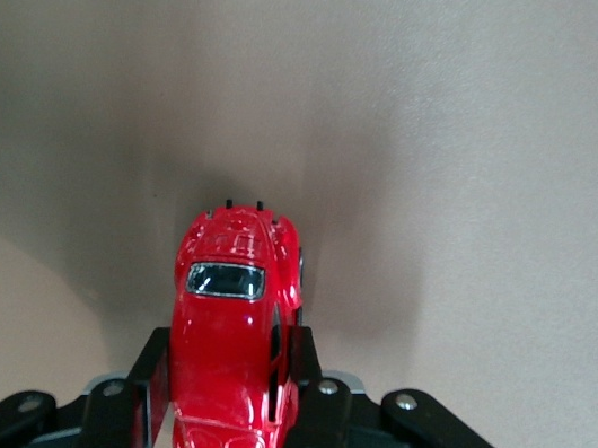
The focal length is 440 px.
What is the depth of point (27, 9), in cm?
16.9
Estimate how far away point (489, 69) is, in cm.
14.7
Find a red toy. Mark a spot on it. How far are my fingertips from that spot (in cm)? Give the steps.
Where the fingertips would meet: at (231, 350), depth ≈ 16.4 cm
Red toy: at (238, 265), depth ≈ 13.3 cm
Forward = object depth − fingertip depth = 13.3 − 16.4 = -3.1 cm
Right of the fingertips ≈ 0.4 cm
Down from the fingertips ≈ -3.8 cm
Straight-line distance = √(forward² + right² + down²) = √((-3.1)² + 0.4² + (-3.8)²) = 4.9 cm
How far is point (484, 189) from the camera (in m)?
0.15
